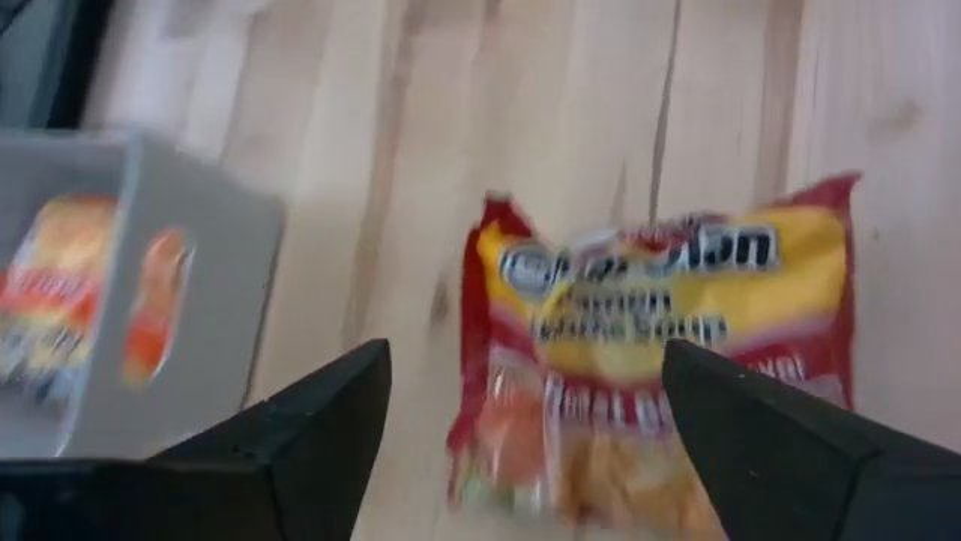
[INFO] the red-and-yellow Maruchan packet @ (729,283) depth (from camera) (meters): 0.142
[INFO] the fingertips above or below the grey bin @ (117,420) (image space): above
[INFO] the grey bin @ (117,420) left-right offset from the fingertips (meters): left: 0.145
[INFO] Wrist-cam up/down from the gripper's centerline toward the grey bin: down
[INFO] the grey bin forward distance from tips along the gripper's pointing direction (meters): 0.050
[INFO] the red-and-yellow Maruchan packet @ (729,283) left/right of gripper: right
